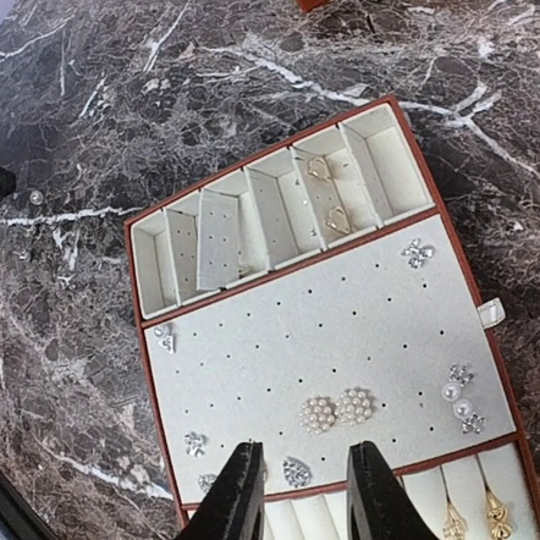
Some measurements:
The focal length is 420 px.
A hand reaching in from which edge of the photo is less likely to knock the sparkly stud, left or right? left
If the image were rotated 90 degrees clockwise, would the crystal teardrop be below or above the sparkly stud? above
Once the picture is rotated 180 degrees, which would have the smaller top-origin y pixel value, the crystal teardrop or the sparkly stud? the crystal teardrop
